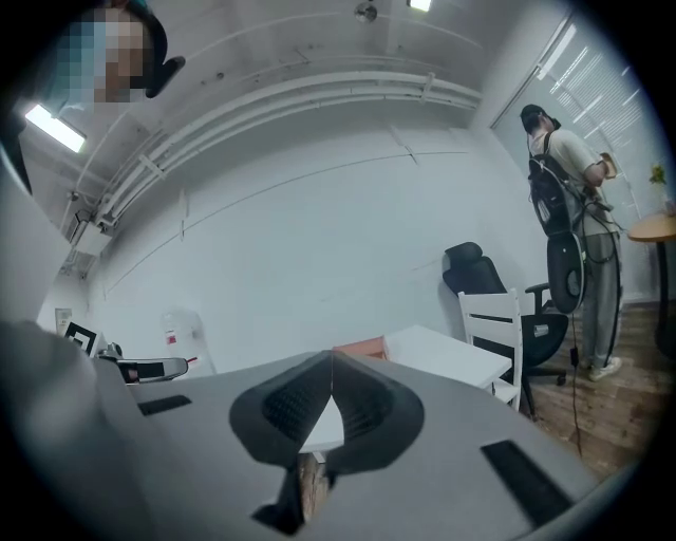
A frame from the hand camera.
Ranking the spot at pixel x=442, y=153 and the box @ x=360, y=347 by distance from the camera, which comes out farther?
The spot at pixel x=442, y=153
what depth is the spot at pixel x=266, y=258 at
Measure in metres.
1.188 m
The spot at pixel x=304, y=231 — depth in metres?
1.212 m
Out of the spot at pixel x=420, y=268 and the spot at pixel x=269, y=155, which is closer in?
The spot at pixel x=420, y=268
Give me the depth of the spot at pixel x=451, y=285. Measure in metres.
1.003 m
I'm checking: the spot at pixel x=293, y=238 further than 0.5 m from the camera?
Yep
